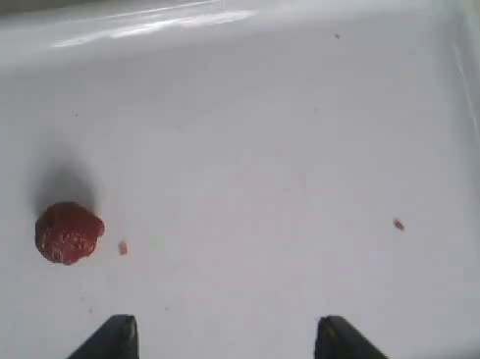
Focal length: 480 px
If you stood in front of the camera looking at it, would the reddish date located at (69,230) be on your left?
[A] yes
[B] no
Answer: B
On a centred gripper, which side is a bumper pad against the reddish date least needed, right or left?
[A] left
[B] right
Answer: B
